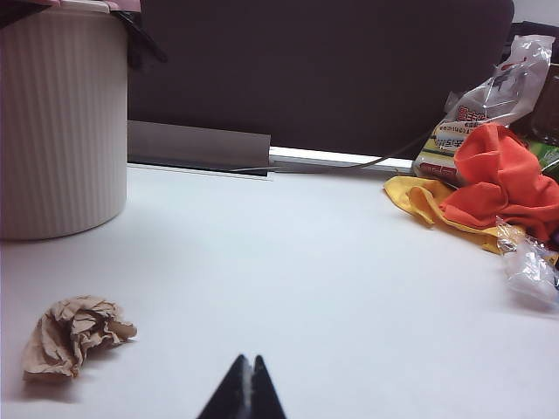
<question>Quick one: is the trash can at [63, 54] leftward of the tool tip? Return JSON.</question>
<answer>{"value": true}</answer>
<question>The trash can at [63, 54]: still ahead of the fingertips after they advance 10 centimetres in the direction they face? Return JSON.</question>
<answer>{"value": true}</answer>
